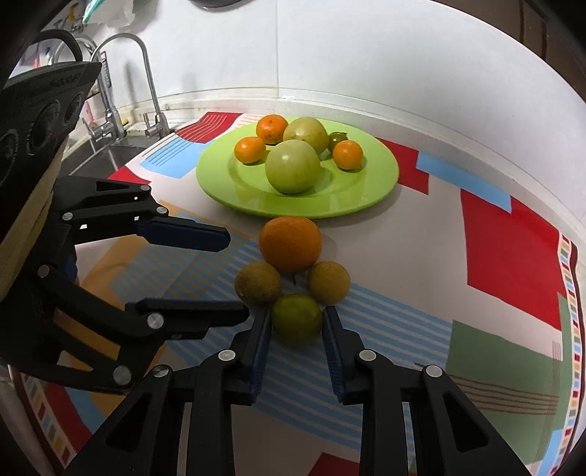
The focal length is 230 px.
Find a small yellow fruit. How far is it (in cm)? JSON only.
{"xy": [328, 280], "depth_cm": 12.8}
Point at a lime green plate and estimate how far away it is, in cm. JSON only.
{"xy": [238, 185], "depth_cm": 20.0}
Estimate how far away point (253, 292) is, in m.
0.12
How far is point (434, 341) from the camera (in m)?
0.12
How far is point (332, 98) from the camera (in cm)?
27.5
